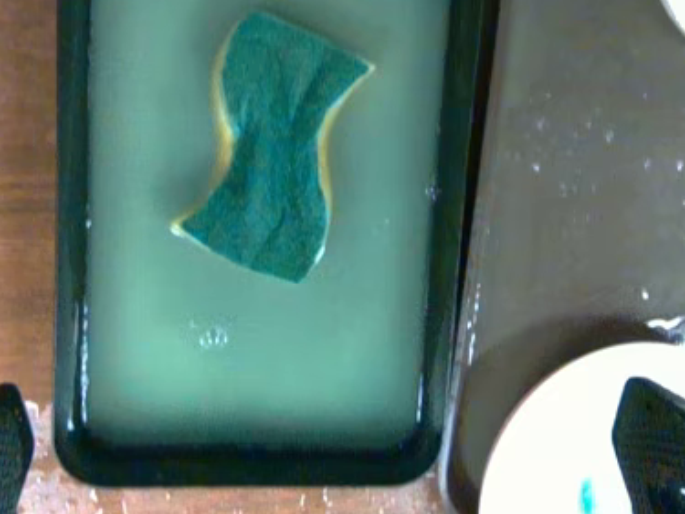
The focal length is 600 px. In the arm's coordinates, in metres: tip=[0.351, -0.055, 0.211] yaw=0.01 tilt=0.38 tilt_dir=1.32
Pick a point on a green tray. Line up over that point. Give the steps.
Green tray: pixel (70, 240)
Going straight down, the gripper lands at: (281, 234)
Offset right in the picture ≈ -0.102 m
Offset up in the picture ≈ -0.001 m
Picture right, in the arm's axes = (cos(yaw), sin(yaw)) = (cos(0.01), sin(0.01)) = (1.000, 0.010)
Picture up, in the arm's axes = (-sin(yaw), cos(yaw)) = (-0.010, 1.000)
Move = offset right × picture right + offset up × picture up = -0.102 × (1.000, 0.010) + (-0.001) × (-0.010, 1.000) = (-0.102, -0.002) m
Goal = tip + move = (0.351, -0.055) + (-0.102, -0.002) = (0.249, -0.057) m
Distance to move = √((-0.102)² + (-0.002)²) = 0.102 m
Lined up before moving (within 0.02 m)? 0.102 ≥ 0.02, so no
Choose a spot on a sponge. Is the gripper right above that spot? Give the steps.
Sponge: pixel (271, 149)
Going straight down, the gripper lands at: (281, 234)
Offset right in the picture ≈ -0.006 m
Offset up in the picture ≈ 0.044 m
Picture right, in the arm's axes = (cos(yaw), sin(yaw)) = (cos(0.01), sin(0.01)) = (1.000, 0.010)
Picture up, in the arm's axes = (-sin(yaw), cos(yaw)) = (-0.010, 1.000)
Move = offset right × picture right + offset up × picture up = -0.006 × (1.000, 0.010) + 0.044 × (-0.010, 1.000) = (-0.006, 0.044) m
Goal = tip + move = (0.351, -0.055) + (-0.006, 0.044) = (0.345, -0.011) m
Distance to move = √((-0.006)² + 0.044²) = 0.044 m
Lined up (within 0.02 m)? 0.044 ≥ 0.02, so no
